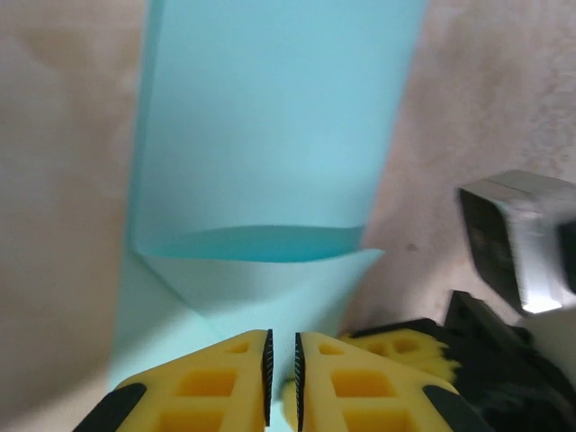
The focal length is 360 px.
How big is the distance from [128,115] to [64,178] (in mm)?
19

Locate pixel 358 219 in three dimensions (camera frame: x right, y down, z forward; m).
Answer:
(0.032, 0.000, 0.147)

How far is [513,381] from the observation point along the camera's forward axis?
114 mm

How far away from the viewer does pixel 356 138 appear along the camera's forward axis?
0.429 feet

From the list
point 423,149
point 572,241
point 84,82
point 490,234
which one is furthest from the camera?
point 423,149

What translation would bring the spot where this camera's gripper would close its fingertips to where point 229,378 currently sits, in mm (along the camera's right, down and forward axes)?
(-11, -3, -24)

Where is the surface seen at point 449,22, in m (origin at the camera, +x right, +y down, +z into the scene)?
(0.072, -0.085, 0.151)

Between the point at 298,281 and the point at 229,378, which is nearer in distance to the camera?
the point at 229,378

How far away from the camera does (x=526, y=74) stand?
232 millimetres

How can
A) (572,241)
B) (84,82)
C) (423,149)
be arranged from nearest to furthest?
1. (84,82)
2. (572,241)
3. (423,149)

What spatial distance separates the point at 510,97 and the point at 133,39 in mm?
238

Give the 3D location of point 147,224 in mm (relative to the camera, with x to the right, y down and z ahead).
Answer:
(-33, 1, 86)

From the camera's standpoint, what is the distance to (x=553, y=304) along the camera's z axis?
0.357ft

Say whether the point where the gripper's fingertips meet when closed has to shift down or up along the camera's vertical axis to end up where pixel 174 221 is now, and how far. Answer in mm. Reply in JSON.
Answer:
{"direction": "up", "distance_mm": 34}

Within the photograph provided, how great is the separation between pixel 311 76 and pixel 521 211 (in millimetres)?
75

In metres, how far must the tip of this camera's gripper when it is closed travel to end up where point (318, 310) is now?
0.054

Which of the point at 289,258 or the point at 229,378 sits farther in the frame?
the point at 289,258

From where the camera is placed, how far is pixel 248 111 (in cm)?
9.6

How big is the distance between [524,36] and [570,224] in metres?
0.171

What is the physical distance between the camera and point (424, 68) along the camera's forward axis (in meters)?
0.148

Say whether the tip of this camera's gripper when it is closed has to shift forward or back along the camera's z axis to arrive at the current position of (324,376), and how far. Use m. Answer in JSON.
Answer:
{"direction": "back", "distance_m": 0.027}

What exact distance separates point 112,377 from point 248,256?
0.049m

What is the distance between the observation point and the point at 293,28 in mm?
98

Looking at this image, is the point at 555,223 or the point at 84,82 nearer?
the point at 84,82

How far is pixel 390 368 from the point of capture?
70mm

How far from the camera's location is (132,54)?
0.073 m

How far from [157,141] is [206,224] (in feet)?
0.086
